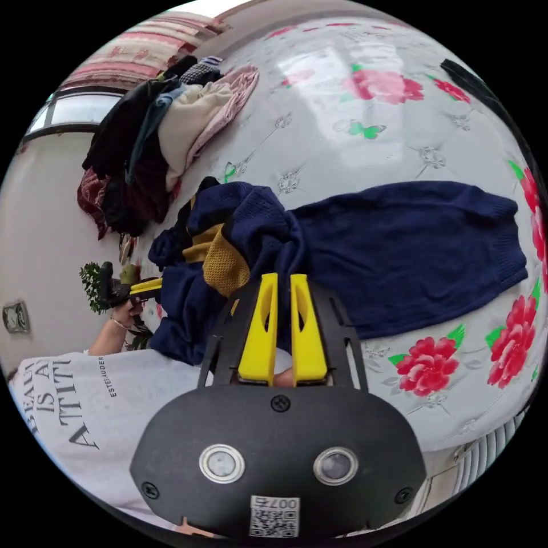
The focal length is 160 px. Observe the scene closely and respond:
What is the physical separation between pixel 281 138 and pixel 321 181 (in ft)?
0.494

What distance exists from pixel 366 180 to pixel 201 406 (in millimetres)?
274

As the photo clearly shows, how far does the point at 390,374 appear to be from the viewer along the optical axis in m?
0.163

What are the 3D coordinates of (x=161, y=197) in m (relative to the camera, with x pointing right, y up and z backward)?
(-0.461, 0.327, -0.498)

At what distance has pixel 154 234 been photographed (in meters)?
0.662

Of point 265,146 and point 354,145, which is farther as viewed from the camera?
point 265,146

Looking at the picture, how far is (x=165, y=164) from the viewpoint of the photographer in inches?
15.88

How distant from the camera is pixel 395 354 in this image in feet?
0.535

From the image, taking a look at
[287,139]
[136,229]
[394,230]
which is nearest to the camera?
[394,230]

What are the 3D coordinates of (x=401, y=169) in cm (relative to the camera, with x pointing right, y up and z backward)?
(17.3, 15.0, -14.8)

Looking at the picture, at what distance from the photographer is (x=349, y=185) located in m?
0.192

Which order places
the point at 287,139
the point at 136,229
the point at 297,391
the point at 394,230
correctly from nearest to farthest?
the point at 297,391
the point at 394,230
the point at 287,139
the point at 136,229

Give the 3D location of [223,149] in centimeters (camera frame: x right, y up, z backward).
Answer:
(-14.7, 36.1, -34.8)

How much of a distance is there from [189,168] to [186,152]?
7.8 centimetres

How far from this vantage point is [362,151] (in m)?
0.174

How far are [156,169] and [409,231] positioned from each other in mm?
722

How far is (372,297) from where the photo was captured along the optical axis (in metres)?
0.177

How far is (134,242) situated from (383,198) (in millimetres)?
1616

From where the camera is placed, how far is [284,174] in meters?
0.242

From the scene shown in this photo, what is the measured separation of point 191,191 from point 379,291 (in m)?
0.565

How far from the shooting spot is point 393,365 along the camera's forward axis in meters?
0.162

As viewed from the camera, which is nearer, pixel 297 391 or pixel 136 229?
pixel 297 391

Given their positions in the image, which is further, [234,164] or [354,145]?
[234,164]
